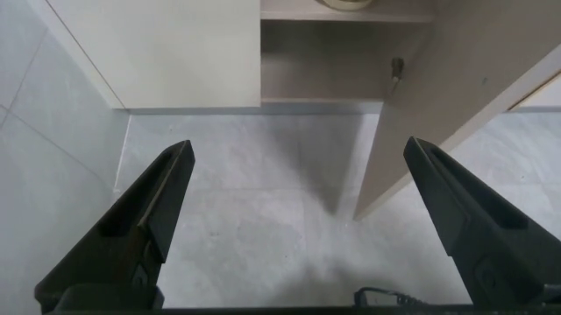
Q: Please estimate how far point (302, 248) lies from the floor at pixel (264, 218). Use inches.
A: roughly 5.4in
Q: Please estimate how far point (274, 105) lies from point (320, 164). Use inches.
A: roughly 9.2in
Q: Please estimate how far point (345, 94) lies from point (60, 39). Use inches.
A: roughly 27.8in
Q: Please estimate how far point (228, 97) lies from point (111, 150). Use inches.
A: roughly 14.6in
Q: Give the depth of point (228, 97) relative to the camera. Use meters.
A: roughly 0.799m
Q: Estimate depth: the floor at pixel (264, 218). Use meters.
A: roughly 0.831m
